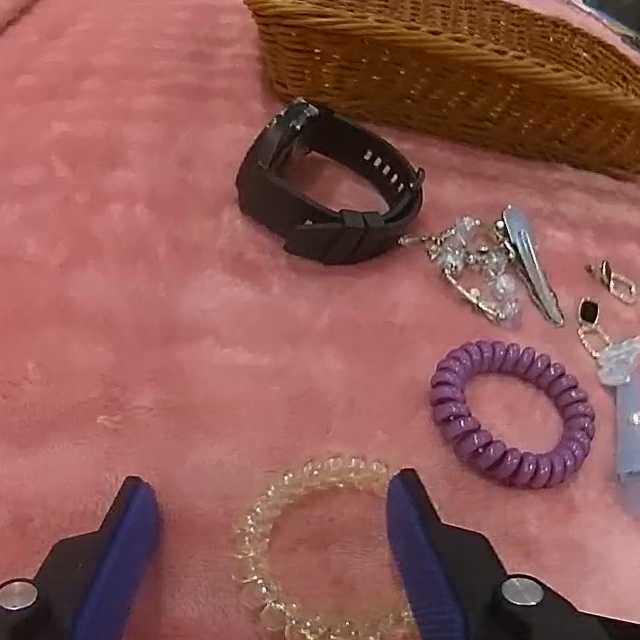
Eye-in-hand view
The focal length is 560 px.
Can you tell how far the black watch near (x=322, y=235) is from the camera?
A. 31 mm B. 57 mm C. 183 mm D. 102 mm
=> C
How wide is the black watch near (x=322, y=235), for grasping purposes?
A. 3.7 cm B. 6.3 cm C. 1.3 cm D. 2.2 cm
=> B
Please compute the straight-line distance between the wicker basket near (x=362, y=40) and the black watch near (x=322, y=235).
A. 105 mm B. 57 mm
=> A
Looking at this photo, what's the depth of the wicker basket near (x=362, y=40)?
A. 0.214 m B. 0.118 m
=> A
